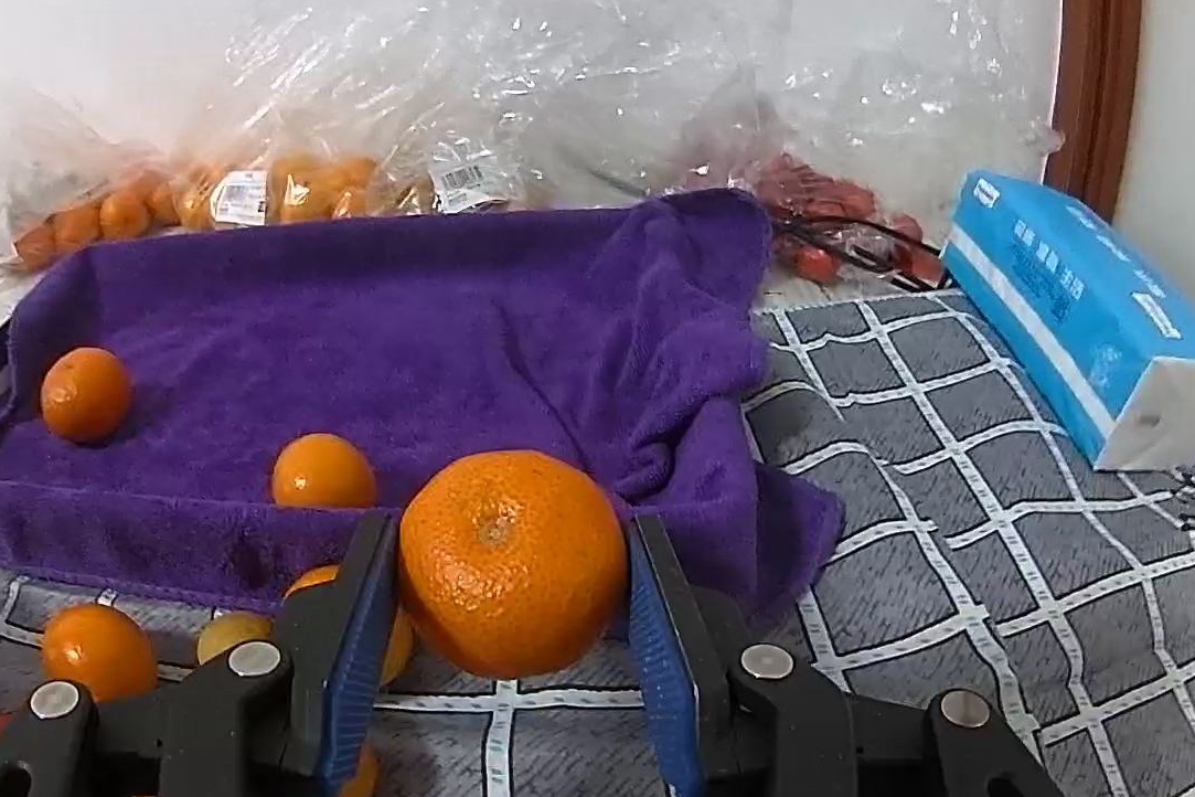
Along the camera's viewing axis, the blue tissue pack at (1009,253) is 10 inches out.
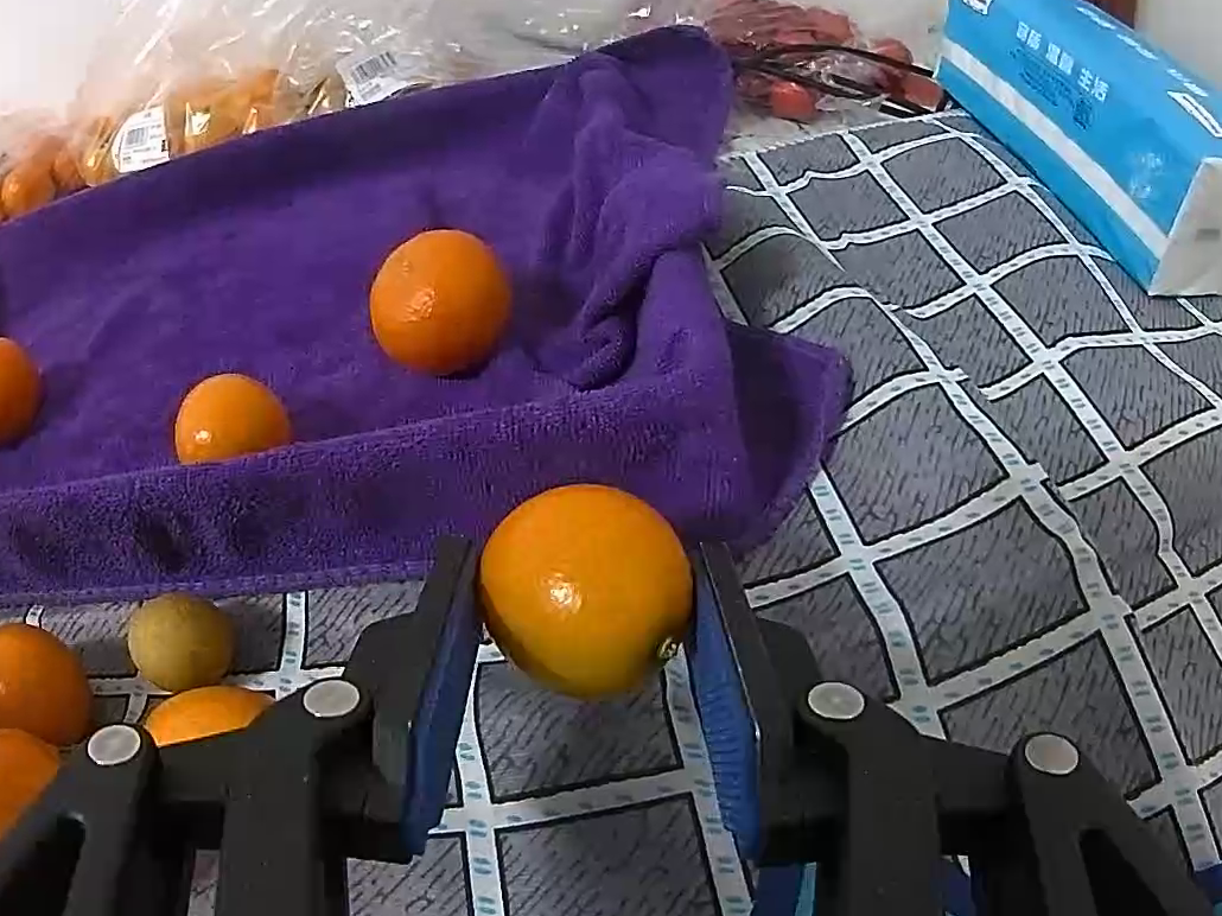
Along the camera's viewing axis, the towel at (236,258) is 11 inches out.
